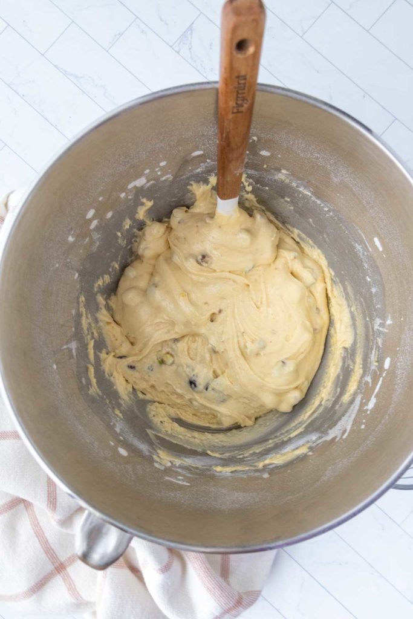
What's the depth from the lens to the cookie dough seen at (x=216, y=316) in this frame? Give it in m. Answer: 0.535 m
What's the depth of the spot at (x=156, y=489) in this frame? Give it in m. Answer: 0.475 m
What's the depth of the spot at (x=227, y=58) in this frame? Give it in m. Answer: 0.384 m
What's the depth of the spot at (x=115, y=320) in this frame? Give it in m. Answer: 0.532 m
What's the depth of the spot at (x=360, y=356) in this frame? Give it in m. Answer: 0.512 m
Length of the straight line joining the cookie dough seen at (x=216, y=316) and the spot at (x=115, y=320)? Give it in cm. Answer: 6.4 cm
